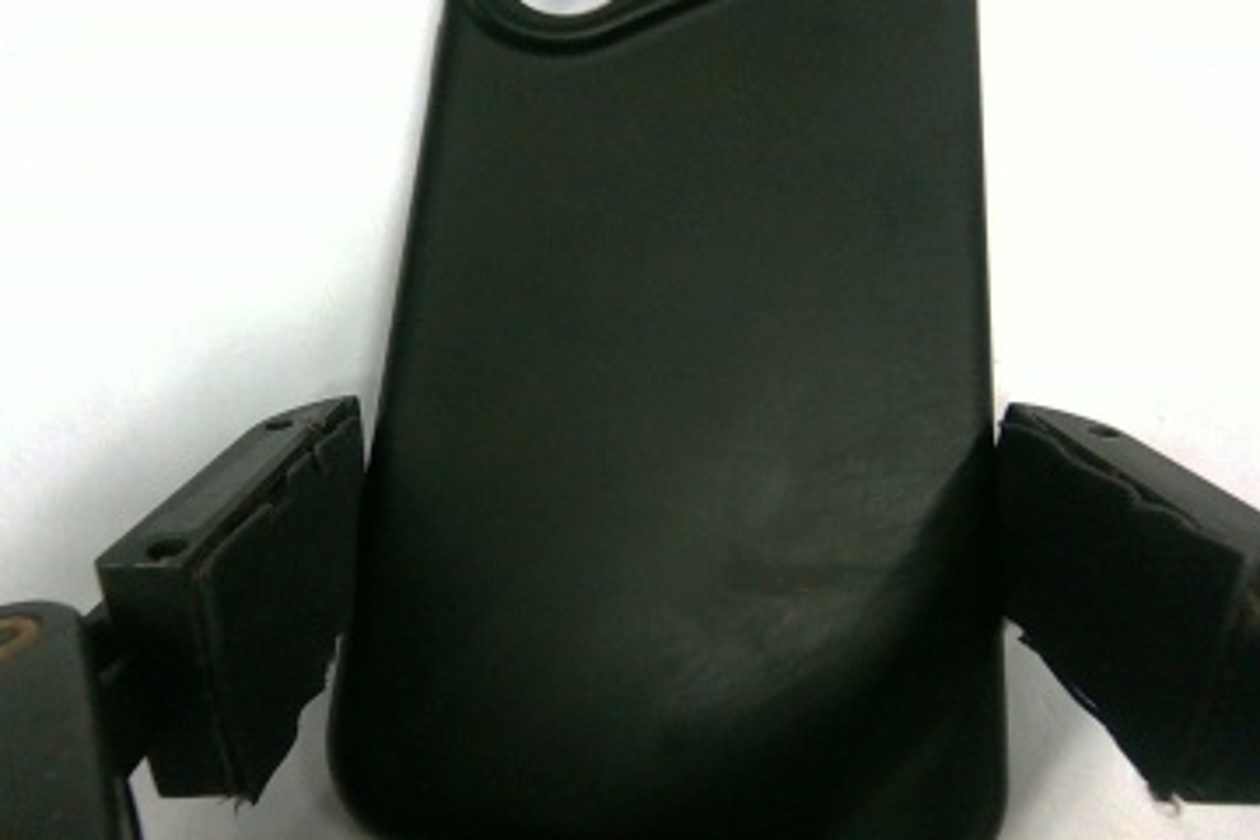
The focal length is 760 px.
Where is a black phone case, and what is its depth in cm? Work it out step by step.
Position in the image: (670, 652)
Edge pixels: (379, 420), (988, 420)
Apparent span = 988 - 379 = 609 px
Real span ≈ 6.8 cm
Depth = focal length · real span / apparent span = 760 · 6.8 / 609 = 8.5 cm
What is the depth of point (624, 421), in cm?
8.4
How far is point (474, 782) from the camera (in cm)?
7.7
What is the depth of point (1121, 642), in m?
0.066
